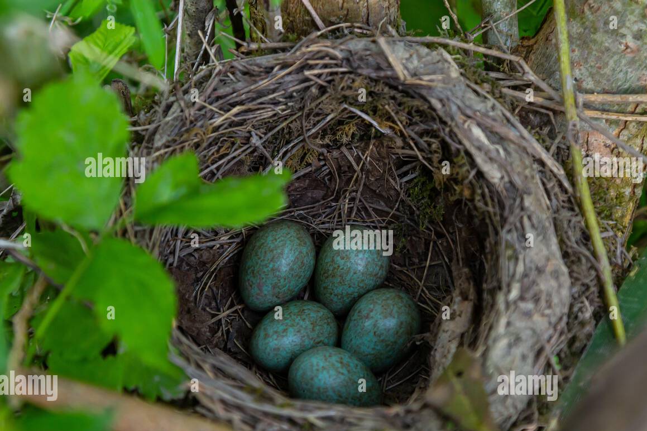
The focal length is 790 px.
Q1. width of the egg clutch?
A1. 2.3 in.

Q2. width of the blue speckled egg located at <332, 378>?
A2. 0.7 in.

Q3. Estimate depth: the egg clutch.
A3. 11.0 in.

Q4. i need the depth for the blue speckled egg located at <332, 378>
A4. 9.8 in.

